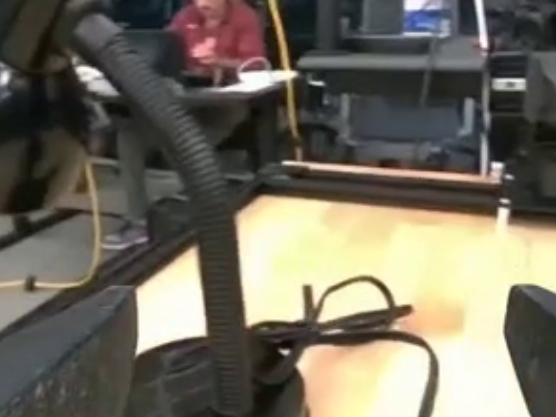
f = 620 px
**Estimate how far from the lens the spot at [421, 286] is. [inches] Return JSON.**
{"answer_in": 22.2}

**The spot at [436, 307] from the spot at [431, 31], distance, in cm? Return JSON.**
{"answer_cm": 110.1}

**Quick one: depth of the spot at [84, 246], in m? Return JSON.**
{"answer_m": 3.264}

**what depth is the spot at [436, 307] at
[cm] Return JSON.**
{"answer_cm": 52.7}

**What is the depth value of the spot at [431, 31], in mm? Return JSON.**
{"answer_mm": 1476}

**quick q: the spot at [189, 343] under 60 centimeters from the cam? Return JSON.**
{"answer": true}

